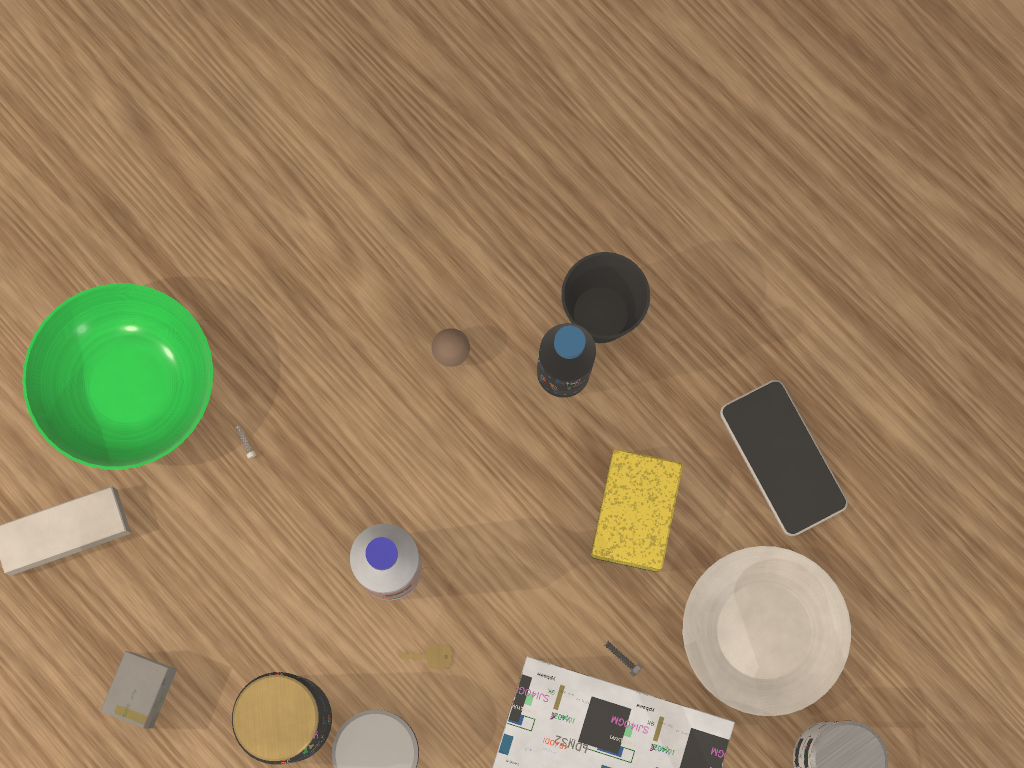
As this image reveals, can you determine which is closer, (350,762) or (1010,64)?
(350,762)

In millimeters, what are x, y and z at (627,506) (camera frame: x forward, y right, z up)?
(1841, 116, -123)

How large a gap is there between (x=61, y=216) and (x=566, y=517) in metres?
0.619

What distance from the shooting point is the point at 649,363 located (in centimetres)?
190.9

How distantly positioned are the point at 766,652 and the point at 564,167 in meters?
0.549

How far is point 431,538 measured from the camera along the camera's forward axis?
73.67 inches

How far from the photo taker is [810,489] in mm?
1878

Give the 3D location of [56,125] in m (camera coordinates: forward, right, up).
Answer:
(1.948, -0.485, 0.275)

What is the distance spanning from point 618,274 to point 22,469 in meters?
0.644

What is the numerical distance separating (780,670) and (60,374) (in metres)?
0.794

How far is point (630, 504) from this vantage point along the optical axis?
6.041 ft

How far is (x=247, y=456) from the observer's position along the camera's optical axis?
187.8 centimetres

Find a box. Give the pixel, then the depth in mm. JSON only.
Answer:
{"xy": [138, 690], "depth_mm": 1787}

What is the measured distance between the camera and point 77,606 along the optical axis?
1853 millimetres

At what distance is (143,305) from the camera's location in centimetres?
188.2

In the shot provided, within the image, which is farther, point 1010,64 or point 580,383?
point 1010,64

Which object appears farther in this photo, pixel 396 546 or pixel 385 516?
pixel 385 516

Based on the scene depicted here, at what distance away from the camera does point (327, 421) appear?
6.209 feet

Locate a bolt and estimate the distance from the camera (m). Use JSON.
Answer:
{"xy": [624, 659], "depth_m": 1.841}
